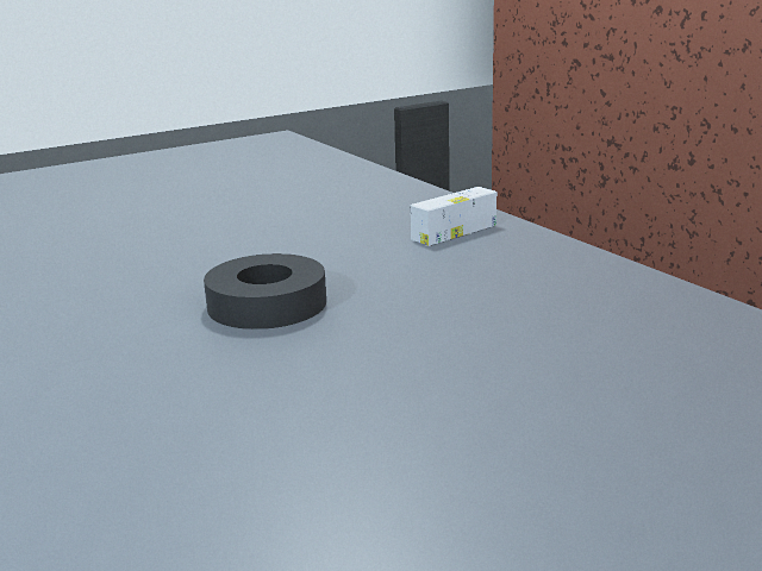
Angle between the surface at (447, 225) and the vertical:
0°
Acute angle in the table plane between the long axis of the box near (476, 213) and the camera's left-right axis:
38°
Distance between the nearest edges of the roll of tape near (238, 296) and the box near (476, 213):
10.0 cm
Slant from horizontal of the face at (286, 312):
90°
